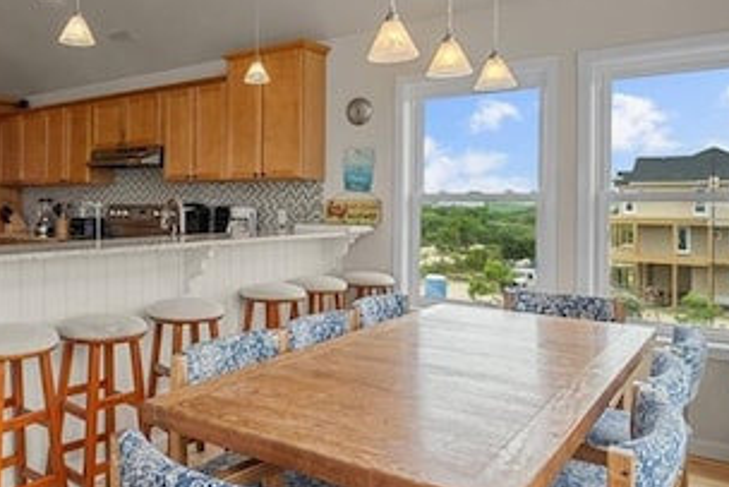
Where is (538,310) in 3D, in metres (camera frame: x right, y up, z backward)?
(0.84, -0.34, -3.54)

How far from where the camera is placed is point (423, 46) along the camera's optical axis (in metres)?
4.51

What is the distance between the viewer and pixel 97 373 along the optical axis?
246 centimetres

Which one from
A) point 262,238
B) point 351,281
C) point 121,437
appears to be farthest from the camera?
point 351,281

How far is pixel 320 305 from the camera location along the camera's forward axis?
4.33 metres

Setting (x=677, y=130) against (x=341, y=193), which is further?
(x=341, y=193)

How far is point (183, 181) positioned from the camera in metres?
5.41

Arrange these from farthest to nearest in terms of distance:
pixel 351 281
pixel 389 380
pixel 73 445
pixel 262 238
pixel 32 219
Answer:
1. pixel 32 219
2. pixel 351 281
3. pixel 262 238
4. pixel 73 445
5. pixel 389 380

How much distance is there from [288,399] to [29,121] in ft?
19.8

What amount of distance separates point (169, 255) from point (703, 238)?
301 centimetres

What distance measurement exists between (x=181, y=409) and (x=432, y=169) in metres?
3.45

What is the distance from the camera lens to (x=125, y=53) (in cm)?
550

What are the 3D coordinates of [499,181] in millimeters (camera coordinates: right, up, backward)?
(846, 432, -4501)

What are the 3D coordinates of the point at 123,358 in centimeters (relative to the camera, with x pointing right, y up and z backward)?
(-124, -59, -302)

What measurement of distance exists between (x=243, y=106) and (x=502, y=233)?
7.18ft

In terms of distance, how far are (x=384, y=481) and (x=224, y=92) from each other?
431 centimetres

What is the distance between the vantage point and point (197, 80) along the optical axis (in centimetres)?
529

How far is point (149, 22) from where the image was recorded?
499 centimetres

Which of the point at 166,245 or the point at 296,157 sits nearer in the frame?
the point at 166,245

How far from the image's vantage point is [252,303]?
151 inches

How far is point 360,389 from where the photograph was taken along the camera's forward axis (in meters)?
1.82

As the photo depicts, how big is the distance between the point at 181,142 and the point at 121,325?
9.80 feet

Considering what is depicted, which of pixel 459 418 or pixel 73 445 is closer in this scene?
pixel 459 418
